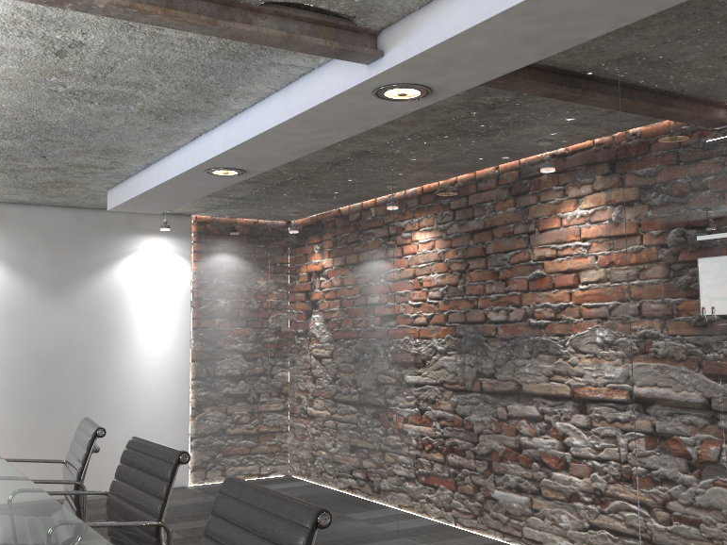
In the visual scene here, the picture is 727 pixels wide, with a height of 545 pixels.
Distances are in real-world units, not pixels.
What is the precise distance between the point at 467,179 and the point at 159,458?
1.87 metres

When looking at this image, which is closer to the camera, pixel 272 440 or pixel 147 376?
pixel 272 440

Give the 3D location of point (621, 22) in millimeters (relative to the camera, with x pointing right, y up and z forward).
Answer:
(706, 684, 2267)

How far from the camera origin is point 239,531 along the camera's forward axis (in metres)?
1.85

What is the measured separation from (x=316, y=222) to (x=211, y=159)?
3.51 ft

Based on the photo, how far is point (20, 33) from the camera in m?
2.67

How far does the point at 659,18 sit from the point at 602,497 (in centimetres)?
165

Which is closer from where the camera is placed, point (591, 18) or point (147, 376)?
point (591, 18)

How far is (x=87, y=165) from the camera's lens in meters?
4.77

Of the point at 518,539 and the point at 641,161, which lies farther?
the point at 518,539

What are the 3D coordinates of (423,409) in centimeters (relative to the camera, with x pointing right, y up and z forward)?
(28, -64, 396)

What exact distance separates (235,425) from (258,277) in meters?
1.08

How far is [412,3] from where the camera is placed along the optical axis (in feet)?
8.09

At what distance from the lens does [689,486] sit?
2715mm

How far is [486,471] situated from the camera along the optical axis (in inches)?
141

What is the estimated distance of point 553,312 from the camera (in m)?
3.25

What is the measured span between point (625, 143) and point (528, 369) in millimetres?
971

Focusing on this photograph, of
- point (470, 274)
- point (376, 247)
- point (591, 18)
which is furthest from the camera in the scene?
point (376, 247)

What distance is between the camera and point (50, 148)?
170 inches

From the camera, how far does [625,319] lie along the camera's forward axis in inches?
116

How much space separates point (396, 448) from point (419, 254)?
3.17ft

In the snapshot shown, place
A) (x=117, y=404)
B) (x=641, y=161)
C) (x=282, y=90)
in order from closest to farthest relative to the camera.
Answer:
(x=641, y=161), (x=282, y=90), (x=117, y=404)

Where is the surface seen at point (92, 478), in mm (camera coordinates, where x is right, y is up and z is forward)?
(-2008, -1527, 6248)
